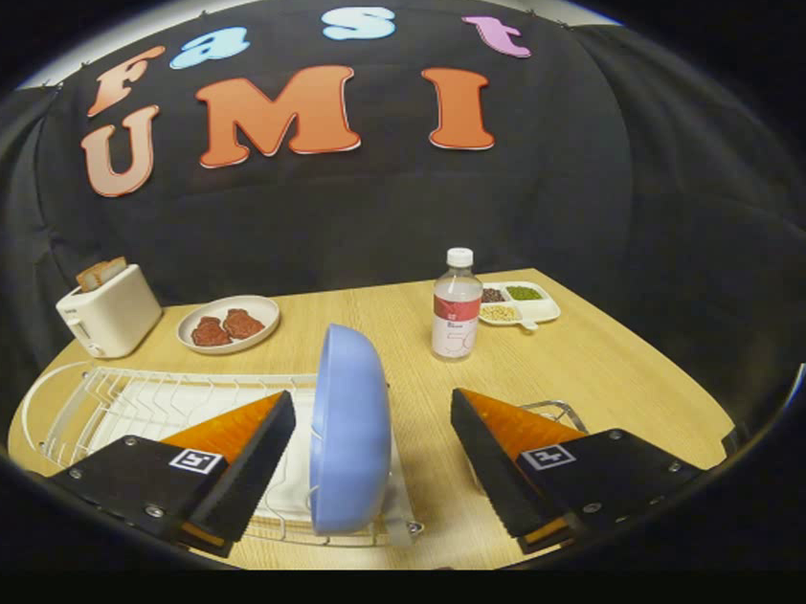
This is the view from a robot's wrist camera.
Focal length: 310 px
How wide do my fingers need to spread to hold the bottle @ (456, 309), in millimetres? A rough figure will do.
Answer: 58 millimeters.
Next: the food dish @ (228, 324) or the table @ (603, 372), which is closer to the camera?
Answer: The table.
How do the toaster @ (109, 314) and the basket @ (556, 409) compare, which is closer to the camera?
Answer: The basket.
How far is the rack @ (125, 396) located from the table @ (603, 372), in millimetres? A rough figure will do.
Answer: 690 millimeters.
